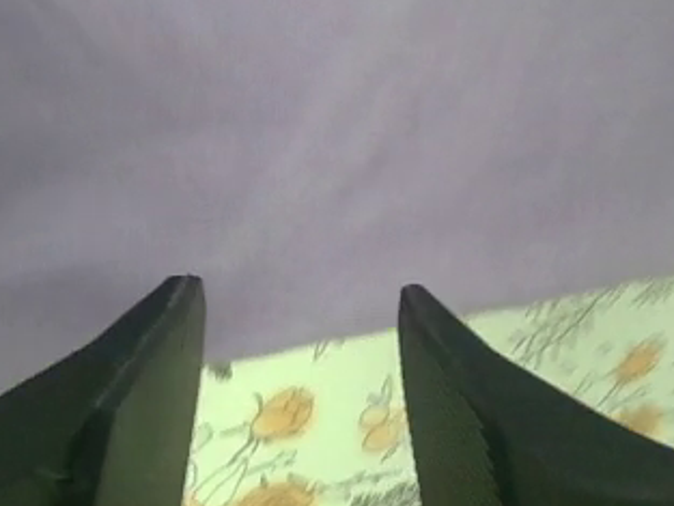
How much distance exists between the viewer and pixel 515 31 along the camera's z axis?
203mm

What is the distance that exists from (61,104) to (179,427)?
0.077m

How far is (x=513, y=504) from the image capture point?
2.55 inches

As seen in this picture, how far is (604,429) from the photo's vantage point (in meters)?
0.085

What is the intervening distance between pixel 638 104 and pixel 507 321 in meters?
0.076

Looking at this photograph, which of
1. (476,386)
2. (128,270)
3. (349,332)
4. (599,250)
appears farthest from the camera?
(599,250)

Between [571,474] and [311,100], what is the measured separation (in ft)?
0.439

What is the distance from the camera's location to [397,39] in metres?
0.190

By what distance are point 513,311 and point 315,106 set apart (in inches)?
4.27

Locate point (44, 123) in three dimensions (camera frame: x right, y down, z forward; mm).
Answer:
(-59, -26, 167)

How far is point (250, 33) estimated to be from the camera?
0.174 metres

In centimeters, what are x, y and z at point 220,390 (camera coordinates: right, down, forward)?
(-3.2, 3.7, 23.1)

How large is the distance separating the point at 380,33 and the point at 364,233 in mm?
55

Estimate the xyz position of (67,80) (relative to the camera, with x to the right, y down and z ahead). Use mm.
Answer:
(-54, -34, 164)

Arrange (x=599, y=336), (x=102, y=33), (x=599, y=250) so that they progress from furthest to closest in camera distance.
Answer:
(x=599, y=336)
(x=599, y=250)
(x=102, y=33)

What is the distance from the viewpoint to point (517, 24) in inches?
7.98

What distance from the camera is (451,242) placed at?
236mm

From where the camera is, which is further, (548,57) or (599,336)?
(599,336)

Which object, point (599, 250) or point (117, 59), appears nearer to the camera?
point (117, 59)

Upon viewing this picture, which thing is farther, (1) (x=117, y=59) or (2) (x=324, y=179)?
(2) (x=324, y=179)

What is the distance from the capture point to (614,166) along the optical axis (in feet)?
0.822

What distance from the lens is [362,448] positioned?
0.268 metres
